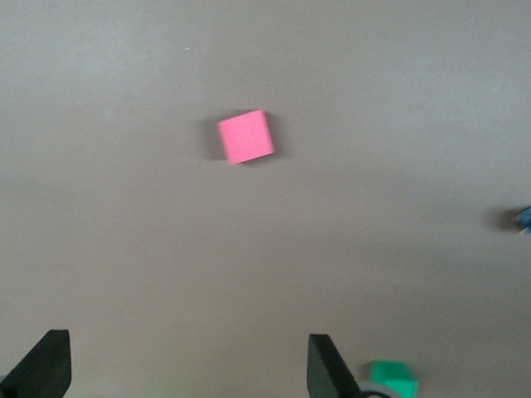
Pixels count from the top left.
Between the green cube at (393, 375) and the pink cube at (245, 131), the one that comes first in depth is the pink cube.
Edge to edge, the pink cube at (245, 131) spans 2.4 in.
